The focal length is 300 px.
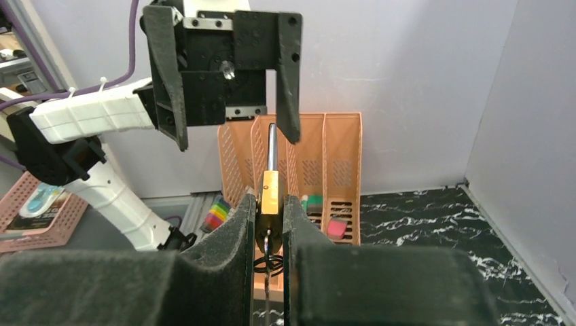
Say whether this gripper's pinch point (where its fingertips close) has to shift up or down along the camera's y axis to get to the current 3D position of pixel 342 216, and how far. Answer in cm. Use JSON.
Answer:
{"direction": "down", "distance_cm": 11.6}

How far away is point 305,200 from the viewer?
81.9cm

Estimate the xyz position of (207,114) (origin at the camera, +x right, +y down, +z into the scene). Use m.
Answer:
(-0.074, -0.047, 0.267)

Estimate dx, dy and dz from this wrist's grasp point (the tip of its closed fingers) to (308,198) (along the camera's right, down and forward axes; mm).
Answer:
(64, 73, 673)

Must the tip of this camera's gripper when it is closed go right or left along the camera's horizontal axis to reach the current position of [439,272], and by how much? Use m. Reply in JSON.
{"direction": "right", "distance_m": 0.024}

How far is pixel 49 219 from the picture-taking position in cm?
82.3

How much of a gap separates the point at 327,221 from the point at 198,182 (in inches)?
15.95

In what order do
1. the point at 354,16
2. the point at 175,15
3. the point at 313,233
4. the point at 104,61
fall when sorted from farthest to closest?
the point at 104,61, the point at 354,16, the point at 175,15, the point at 313,233

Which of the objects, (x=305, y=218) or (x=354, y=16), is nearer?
(x=305, y=218)

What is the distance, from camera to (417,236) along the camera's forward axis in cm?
71.3

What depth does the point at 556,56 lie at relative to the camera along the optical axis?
1.771 ft

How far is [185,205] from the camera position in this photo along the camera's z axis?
888 millimetres

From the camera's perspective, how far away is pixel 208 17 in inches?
9.93

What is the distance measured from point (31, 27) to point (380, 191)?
923 mm

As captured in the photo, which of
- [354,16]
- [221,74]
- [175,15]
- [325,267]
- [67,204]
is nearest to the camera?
[325,267]

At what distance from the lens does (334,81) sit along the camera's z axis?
70.6cm

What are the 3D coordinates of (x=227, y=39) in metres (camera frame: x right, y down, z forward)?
(-0.053, -0.110, 0.255)

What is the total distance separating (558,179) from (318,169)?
49.2 centimetres

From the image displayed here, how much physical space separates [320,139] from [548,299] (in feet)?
1.814

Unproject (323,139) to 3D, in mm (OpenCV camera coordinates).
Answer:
(78, -59, 655)

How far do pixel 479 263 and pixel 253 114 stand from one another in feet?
2.070

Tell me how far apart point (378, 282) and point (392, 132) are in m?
0.811

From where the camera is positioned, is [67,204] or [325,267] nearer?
[325,267]

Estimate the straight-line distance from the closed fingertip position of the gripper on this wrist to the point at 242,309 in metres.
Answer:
0.073

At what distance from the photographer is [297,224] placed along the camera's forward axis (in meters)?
0.100

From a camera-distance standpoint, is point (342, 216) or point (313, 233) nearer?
point (313, 233)

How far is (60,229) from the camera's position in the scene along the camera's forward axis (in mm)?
789
